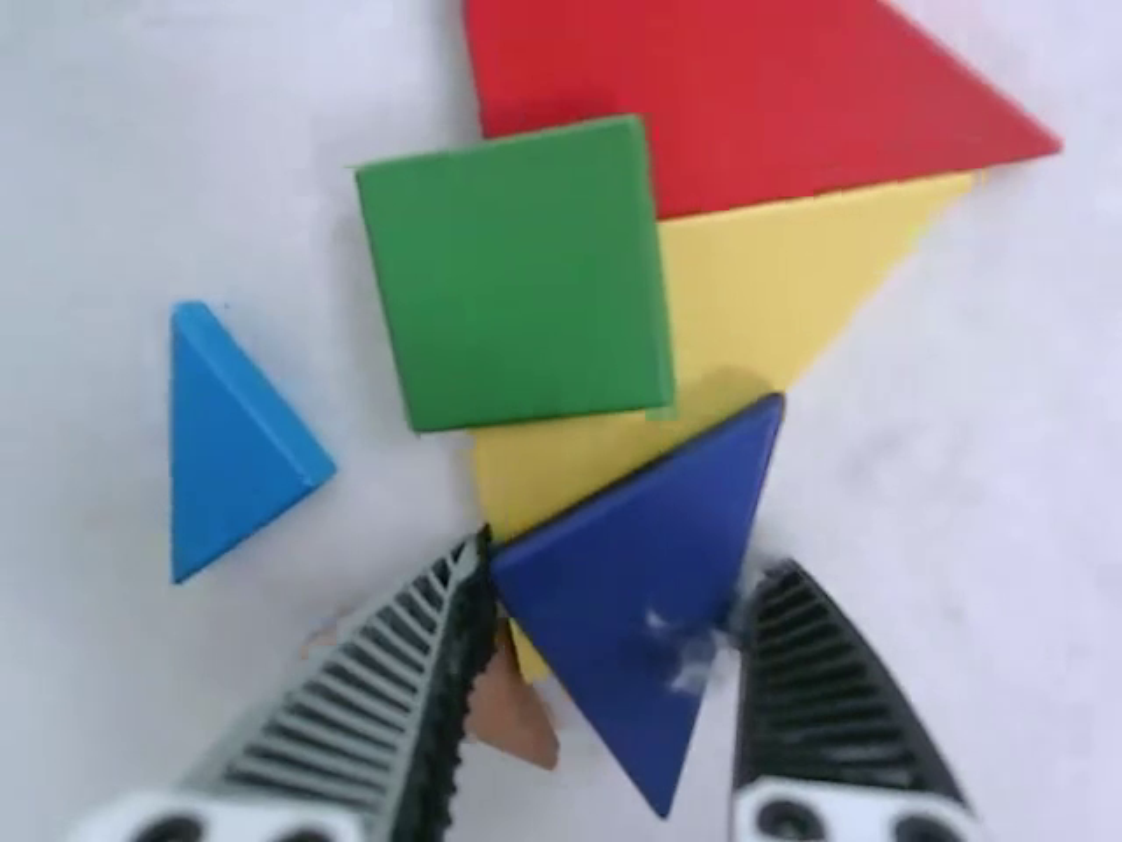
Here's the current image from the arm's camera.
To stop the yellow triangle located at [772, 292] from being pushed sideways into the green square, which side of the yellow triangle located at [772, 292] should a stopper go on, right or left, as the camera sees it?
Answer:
left
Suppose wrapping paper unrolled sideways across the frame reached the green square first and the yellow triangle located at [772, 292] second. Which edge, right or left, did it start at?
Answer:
left
